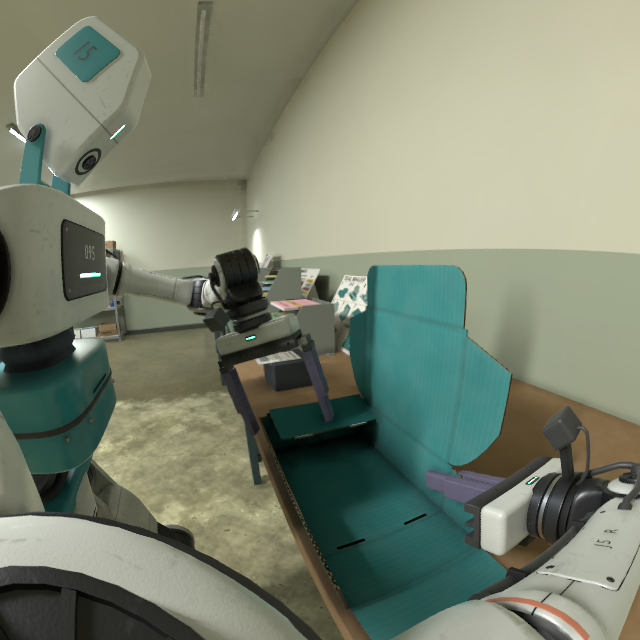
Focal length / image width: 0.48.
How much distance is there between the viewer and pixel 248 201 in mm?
5219

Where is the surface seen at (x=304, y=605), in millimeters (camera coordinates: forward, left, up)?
(738, 53, -984)

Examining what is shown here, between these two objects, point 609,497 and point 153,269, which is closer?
point 609,497

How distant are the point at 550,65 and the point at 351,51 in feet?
4.491

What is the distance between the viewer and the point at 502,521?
17.8cm

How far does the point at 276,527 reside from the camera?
113.6cm

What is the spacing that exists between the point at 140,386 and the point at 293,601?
2604mm

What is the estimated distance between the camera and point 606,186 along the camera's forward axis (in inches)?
17.23

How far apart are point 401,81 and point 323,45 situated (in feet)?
3.943

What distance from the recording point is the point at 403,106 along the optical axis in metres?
1.073

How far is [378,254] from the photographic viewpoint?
1439 millimetres

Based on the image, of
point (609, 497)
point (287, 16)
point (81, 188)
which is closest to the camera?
point (609, 497)

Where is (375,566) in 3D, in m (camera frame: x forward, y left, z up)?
(0.257, -0.061, -0.269)

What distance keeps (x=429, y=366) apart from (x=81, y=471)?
1.979 feet

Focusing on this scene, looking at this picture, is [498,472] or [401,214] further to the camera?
[401,214]

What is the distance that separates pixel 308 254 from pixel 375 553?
2.254 meters

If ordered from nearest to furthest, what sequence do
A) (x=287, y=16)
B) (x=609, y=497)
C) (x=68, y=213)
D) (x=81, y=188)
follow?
(x=609, y=497) < (x=68, y=213) < (x=287, y=16) < (x=81, y=188)

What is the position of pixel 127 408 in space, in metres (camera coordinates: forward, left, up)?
(2.201, 1.642, -0.755)

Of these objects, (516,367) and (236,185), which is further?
(236,185)

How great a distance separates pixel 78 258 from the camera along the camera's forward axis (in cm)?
30.1

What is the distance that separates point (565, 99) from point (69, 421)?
116.0 centimetres

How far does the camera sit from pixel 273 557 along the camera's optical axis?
0.963m

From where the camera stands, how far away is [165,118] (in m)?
2.507
